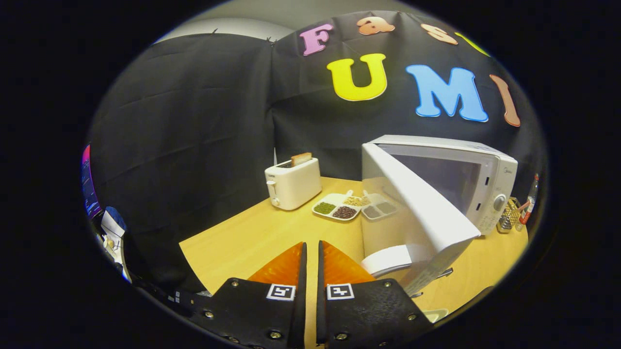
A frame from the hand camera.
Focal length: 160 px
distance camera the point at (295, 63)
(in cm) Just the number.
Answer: 71.5
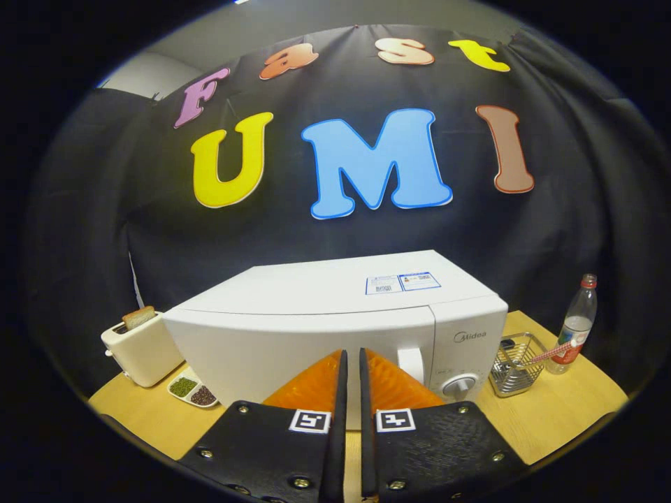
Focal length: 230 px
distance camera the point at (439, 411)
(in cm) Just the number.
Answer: 5.7
